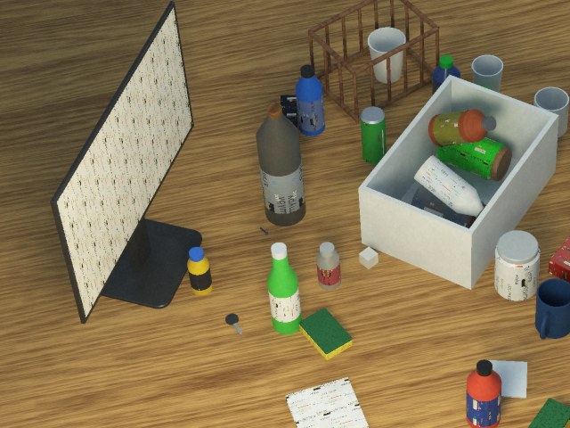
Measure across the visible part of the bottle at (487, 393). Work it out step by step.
Real size ≈ 6.3 cm
Opposite edges: (467, 393), (500, 393)
Size in the image = 500 − 467 = 33 px
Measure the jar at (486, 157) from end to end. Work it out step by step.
Real size ≈ 12.6 cm
Opposite edges: (453, 145), (508, 166)
Size in the image = √((508 − 453)² + (166 − 145)²) = 59 px
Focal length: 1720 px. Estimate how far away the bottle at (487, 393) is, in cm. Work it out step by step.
Depth = focal length × real size ÷ size in the image = 1720 × 6.3 ÷ 33 = 328.4 cm
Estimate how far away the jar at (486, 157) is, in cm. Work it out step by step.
Depth = focal length × real size ÷ size in the image = 1720 × 12.6 ÷ 59 = 367.3 cm
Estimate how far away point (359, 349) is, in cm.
343.5
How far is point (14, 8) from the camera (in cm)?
422.0
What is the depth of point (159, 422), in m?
3.352
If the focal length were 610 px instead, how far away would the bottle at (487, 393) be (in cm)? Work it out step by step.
Depth = focal length × real size ÷ size in the image = 610 × 6.3 ÷ 33 = 116.5 cm
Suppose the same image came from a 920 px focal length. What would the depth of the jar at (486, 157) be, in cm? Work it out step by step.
Depth = focal length × real size ÷ size in the image = 920 × 12.6 ÷ 59 = 196.5 cm
